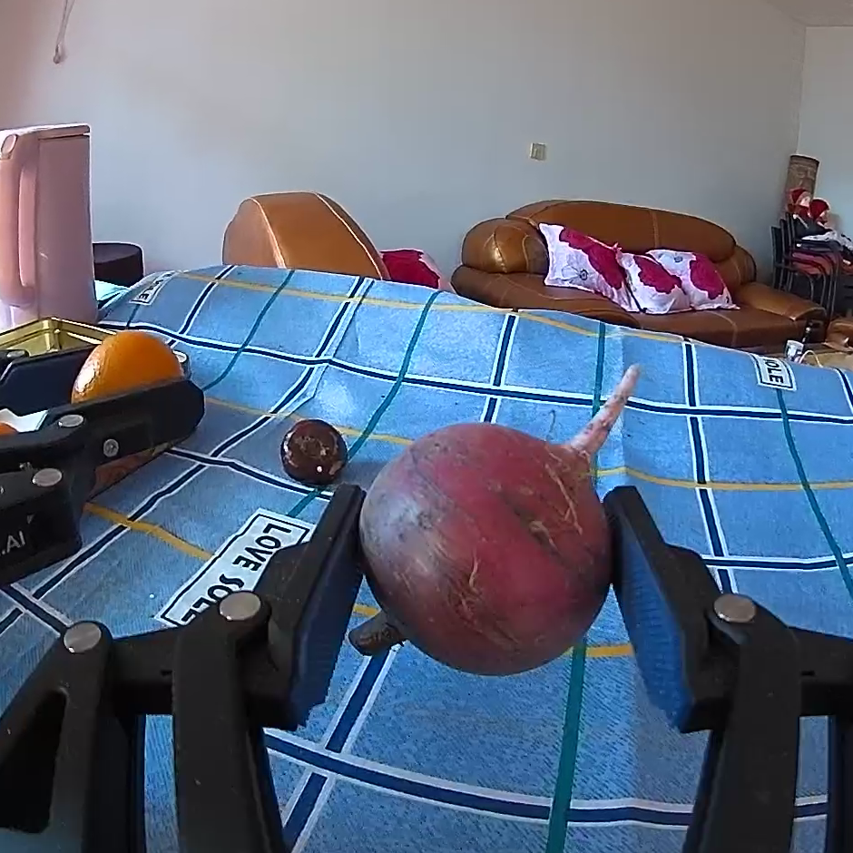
- the small dark round fruit depth from viewpoint: 310 mm.
- true width of the small dark round fruit: 40 mm.
